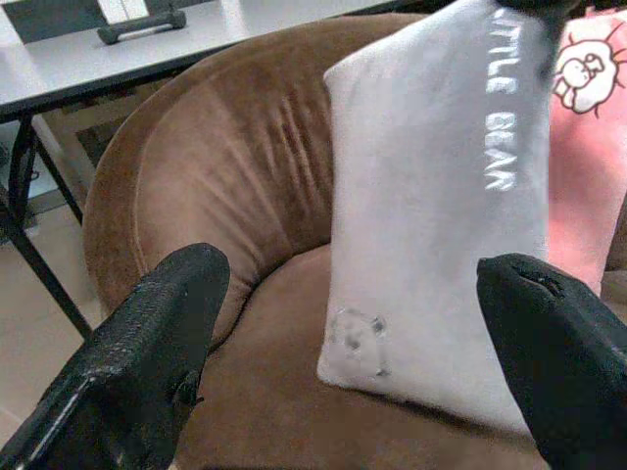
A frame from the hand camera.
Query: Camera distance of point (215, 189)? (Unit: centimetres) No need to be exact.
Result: 60
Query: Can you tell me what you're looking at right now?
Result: I see a brown plush armchair or sofa with a grey pillow and a pink one on it, my two black gripper fingers in front, and a table behind to the left.
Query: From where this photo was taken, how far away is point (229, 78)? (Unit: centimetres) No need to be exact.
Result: 64
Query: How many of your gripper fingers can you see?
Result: I can see two gripper fingers.
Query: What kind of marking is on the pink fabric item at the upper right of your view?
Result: It has a line drawing of a cartoon figure on it, outlined in a dark reddish colour.
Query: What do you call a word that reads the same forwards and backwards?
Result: It's called a palindrome.
